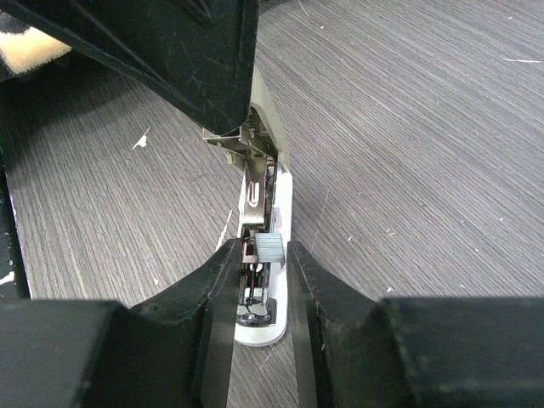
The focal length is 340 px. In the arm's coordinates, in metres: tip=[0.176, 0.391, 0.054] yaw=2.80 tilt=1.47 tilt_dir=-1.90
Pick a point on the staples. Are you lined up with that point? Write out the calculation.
Staples: at (269, 244)
Where the gripper would land if lowered straight down: (262, 247)
Gap right in the picture: about 0.003 m
Gap up in the picture: about 0.001 m
Picture right, in the arm's axes = (cos(yaw), sin(yaw)) = (cos(2.80), sin(2.80)) = (-0.942, 0.335)
Picture up, in the arm's axes = (-sin(yaw), cos(yaw)) = (-0.335, -0.942)
Move = gap right * picture right + gap up * picture up = 0.003 * (-0.942, 0.335) + 0.001 * (-0.335, -0.942) = (-0.003, 0.000) m
New position = tip + move = (0.176, 0.391) + (-0.003, 0.000) = (0.173, 0.391) m
Length of the move = sqrt((-0.003)^2 + 0.000^2) = 0.003 m
Lined up (within 0.02 m)? 0.003 < 0.02, so yes
